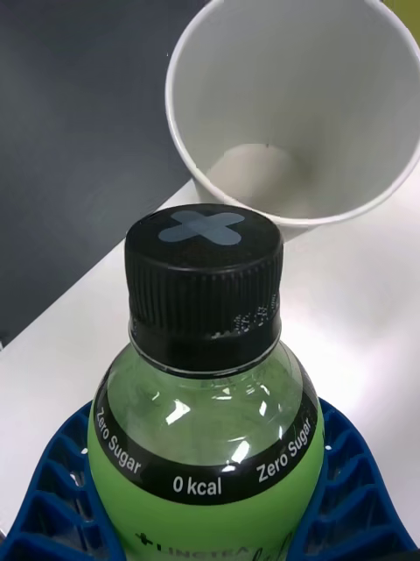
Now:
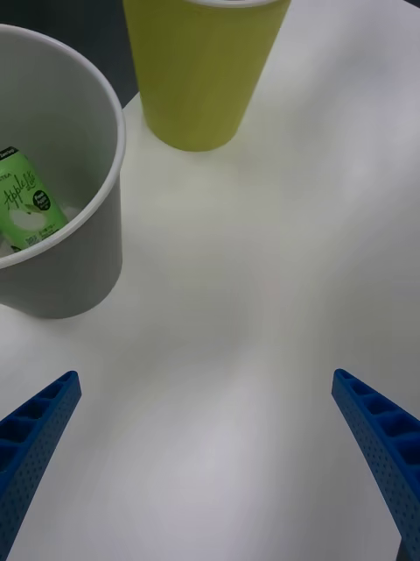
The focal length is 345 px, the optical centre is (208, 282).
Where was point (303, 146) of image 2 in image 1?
out of view
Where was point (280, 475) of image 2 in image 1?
[394, 430]
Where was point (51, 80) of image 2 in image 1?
[347, 37]
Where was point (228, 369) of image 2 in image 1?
[376, 333]
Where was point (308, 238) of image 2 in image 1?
out of view
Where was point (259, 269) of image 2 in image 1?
out of view
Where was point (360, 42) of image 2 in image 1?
out of view
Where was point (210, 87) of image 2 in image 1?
out of view
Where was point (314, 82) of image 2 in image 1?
out of view
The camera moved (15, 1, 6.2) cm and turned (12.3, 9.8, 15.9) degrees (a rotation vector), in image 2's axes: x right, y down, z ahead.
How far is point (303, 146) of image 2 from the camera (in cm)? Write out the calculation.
In image 1: out of view, so can't triangulate
Depth by eye ≈ 56.0 cm
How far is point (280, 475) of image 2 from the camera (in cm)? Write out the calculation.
In image 1: (394, 430)
Lens distortion: small
Without the rotation = (394, 430) rotated by (-12.3, -9.8, -15.9) degrees = (382, 456)
Disparity in x = 382 − 280 = 102 px
Pixels from centre = 382 − 208 = 174 px
Depth = (focal length × move right − pixels from centre × move ahead) / disparity = (345 × 15 − 174 × 6.2) / 102 = (5175 − 1078.8) / 102 = 4096.2 / 102 = 40.2 cm
